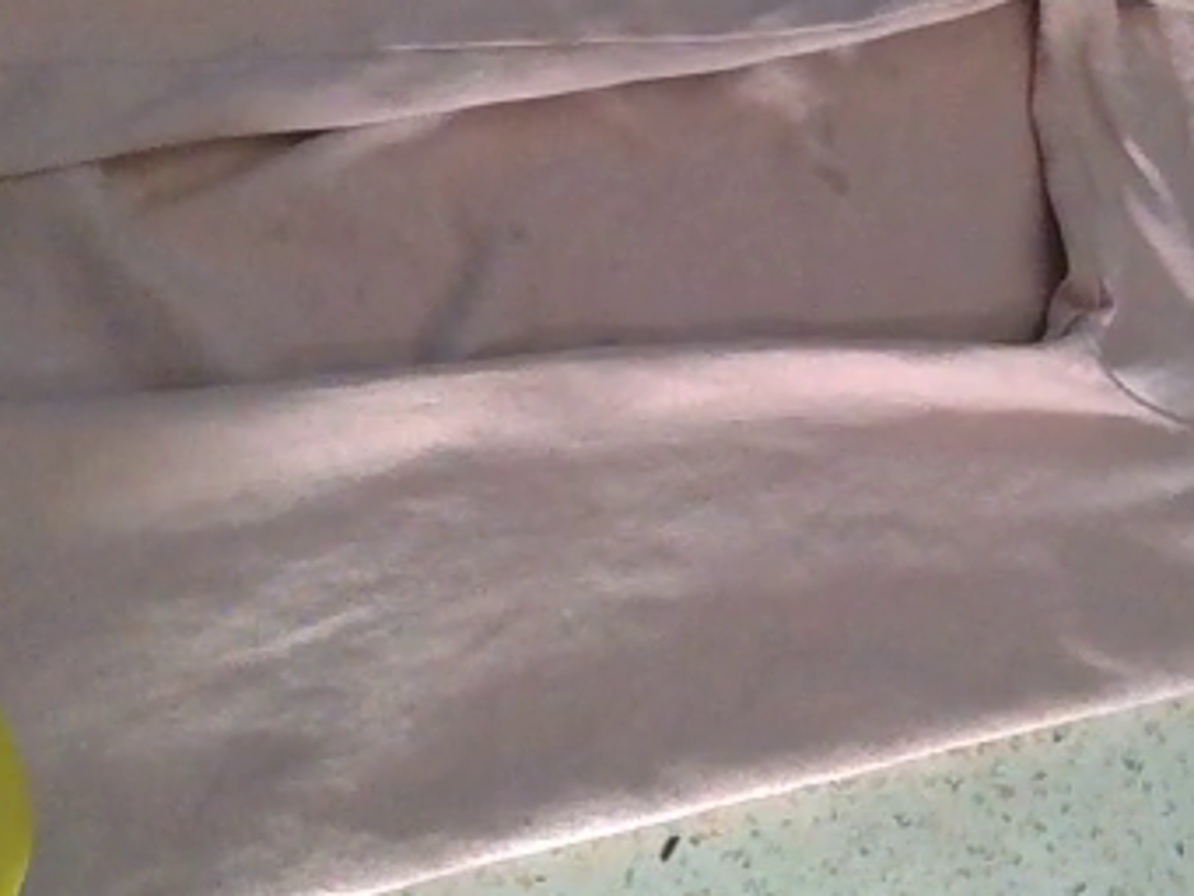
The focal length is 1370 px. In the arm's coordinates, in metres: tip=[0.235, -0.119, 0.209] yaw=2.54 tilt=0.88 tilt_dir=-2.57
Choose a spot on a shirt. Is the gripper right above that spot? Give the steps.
Shirt: at (586, 491)
Spot straight below the gripper: (252, 741)
Gap right in the picture: about 0.067 m
Gap up in the picture: about 0.053 m
Picture right, in the arm's axes = (cos(yaw), sin(yaw)) = (cos(2.54), sin(2.54)) = (-0.824, 0.566)
Picture up, in the arm's axes = (-sin(yaw), cos(yaw)) = (-0.566, -0.824)
Move = gap right * picture right + gap up * picture up = 0.067 * (-0.824, 0.566) + 0.053 * (-0.566, -0.824) = (-0.085, -0.006) m
Target = tip + move = (0.235, -0.119) + (-0.085, -0.006) = (0.150, -0.125) m
Distance to move = sqrt((-0.085)^2 + (-0.006)^2) = 0.085 m
Lined up (within 0.02 m)? 0.085 >= 0.02, so no
